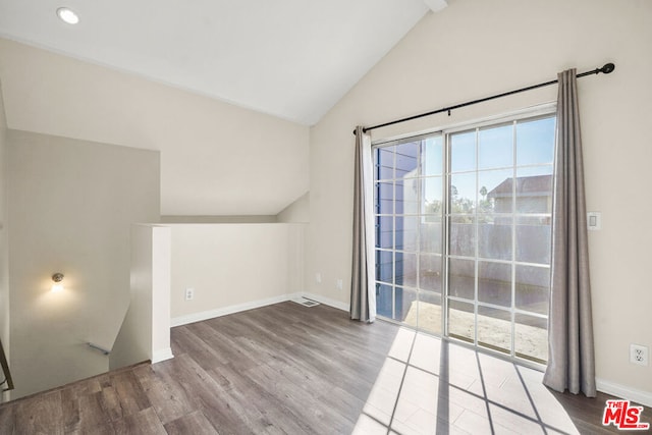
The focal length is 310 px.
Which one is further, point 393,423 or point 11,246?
point 11,246

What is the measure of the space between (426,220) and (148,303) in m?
2.70

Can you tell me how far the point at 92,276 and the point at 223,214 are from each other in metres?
1.66

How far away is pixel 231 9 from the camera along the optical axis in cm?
242

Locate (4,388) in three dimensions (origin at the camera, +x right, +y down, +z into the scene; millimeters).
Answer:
(-2713, 1444, 2654)

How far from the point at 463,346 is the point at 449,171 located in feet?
5.33

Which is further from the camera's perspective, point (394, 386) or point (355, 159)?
point (355, 159)

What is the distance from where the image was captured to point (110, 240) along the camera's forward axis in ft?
11.5

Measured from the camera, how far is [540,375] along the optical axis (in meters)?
2.35

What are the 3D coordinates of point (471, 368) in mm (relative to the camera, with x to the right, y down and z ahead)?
(1140, 1184, 2469)

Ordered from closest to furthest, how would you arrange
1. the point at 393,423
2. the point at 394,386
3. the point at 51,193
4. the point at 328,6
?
the point at 393,423, the point at 394,386, the point at 328,6, the point at 51,193

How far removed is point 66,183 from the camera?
10.5 ft

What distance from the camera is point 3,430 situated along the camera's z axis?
176 centimetres

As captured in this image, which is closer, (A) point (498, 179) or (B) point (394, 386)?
(B) point (394, 386)

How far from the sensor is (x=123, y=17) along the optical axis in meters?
2.26

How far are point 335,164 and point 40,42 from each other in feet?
9.28

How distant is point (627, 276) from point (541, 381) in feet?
3.02

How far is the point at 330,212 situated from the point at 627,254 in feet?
9.11

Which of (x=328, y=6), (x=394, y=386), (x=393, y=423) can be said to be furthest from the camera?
(x=328, y=6)

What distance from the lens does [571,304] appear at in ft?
6.98

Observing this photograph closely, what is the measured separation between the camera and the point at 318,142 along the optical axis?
420 centimetres

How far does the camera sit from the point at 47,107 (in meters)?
2.60

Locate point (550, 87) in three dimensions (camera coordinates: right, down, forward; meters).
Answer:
(1.65, -0.96, 2.31)
